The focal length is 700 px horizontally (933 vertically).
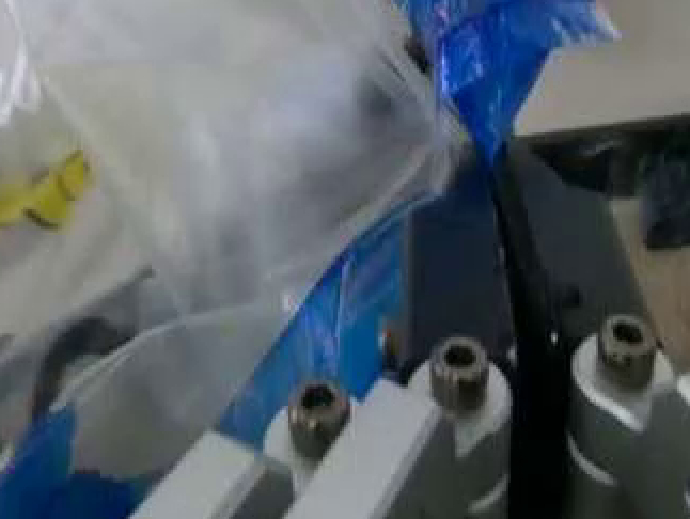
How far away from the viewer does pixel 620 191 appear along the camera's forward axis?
0.516 m

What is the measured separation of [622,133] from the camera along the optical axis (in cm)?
50.3

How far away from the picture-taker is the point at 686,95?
463 mm

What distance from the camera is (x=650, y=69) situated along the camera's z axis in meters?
0.467

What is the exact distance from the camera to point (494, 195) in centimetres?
11.8

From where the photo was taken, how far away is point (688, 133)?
1.540 feet

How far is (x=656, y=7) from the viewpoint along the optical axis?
1.446 ft

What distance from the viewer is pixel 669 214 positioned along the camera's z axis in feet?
1.562

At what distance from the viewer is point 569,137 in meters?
0.532
